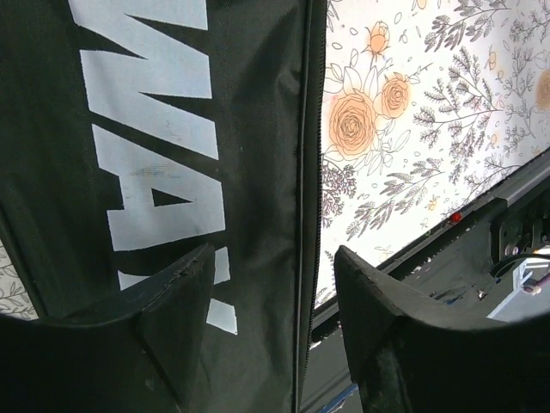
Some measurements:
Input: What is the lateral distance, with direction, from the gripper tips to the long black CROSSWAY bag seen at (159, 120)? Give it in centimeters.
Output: 4.7 cm left.
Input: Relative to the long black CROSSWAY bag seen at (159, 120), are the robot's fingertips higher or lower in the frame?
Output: Lower.
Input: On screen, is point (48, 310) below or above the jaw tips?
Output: Below.
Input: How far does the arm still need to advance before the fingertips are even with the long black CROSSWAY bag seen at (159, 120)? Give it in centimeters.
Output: About 3.5 cm.
